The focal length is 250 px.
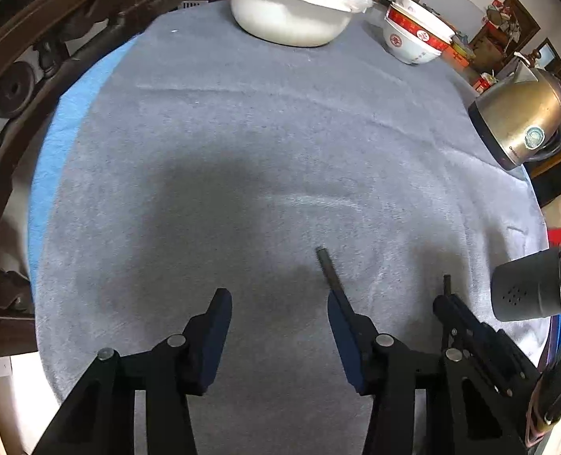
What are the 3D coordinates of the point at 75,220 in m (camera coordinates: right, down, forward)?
(-0.147, -0.006, 0.129)

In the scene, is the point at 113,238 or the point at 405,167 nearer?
the point at 113,238

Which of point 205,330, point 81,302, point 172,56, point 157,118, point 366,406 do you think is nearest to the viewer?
point 205,330

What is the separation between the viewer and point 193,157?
0.167 metres

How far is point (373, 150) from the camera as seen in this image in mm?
212

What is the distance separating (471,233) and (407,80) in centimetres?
24.6

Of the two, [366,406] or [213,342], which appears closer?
[213,342]

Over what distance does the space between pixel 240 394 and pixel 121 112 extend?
0.237 metres

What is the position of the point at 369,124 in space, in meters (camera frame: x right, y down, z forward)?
(0.091, -0.106, 0.224)

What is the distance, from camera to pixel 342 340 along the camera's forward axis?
9.2 centimetres

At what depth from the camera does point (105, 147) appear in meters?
0.151

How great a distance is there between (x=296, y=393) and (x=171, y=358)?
0.103m

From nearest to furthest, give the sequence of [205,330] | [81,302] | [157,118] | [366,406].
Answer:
[205,330] → [81,302] → [366,406] → [157,118]

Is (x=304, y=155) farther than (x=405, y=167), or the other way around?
(x=405, y=167)

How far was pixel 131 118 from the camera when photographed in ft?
0.540

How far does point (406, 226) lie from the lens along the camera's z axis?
0.635 ft

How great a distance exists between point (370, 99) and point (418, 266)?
0.191 metres

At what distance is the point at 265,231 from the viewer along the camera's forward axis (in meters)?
0.163

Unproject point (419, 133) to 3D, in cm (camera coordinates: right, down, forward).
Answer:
(16.8, -11.4, 24.5)

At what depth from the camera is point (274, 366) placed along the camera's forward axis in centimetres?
13.5

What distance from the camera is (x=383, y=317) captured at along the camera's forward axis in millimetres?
162

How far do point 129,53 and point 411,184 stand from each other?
34.3cm

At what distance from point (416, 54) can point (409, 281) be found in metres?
0.364
